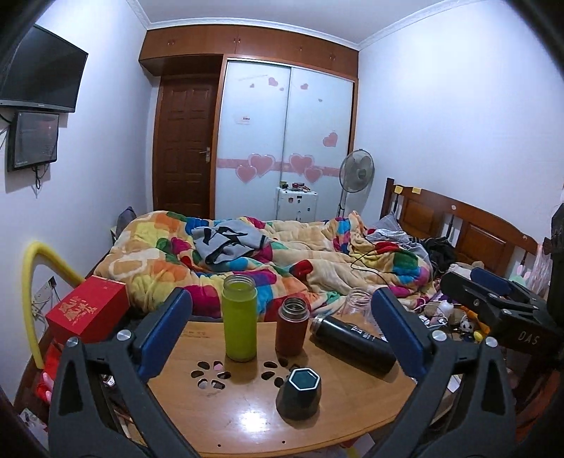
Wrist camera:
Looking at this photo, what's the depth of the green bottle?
341 millimetres.
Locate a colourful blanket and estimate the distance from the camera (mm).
(282, 254), 971 millimetres
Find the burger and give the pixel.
Not in this picture.
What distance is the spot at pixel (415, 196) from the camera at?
1435 millimetres.
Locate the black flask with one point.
(353, 347)
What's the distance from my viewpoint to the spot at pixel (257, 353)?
401 millimetres.
